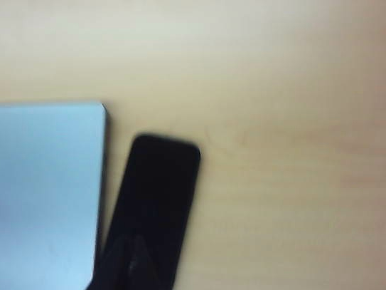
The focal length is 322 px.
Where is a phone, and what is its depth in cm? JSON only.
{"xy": [162, 196], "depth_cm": 34.9}
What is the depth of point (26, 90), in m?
0.42
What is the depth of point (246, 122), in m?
0.36
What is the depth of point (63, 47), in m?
0.43
